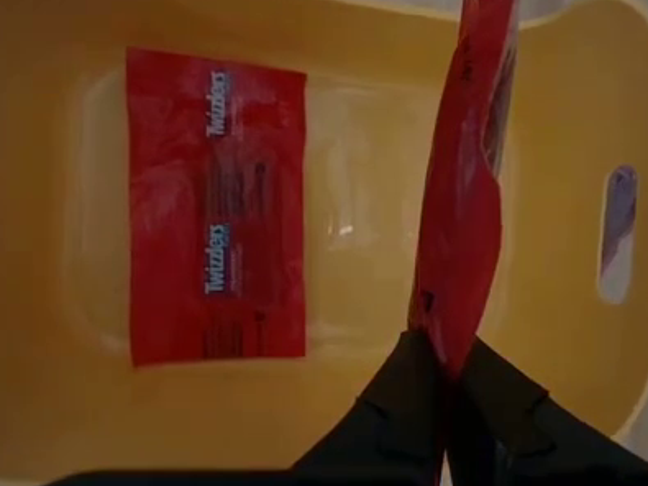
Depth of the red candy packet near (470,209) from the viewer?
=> 8.8 centimetres
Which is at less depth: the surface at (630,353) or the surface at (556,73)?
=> the surface at (630,353)
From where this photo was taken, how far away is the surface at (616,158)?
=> 17.2 centimetres
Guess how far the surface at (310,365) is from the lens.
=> 21.0 centimetres
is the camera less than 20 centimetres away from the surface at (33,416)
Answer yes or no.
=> yes
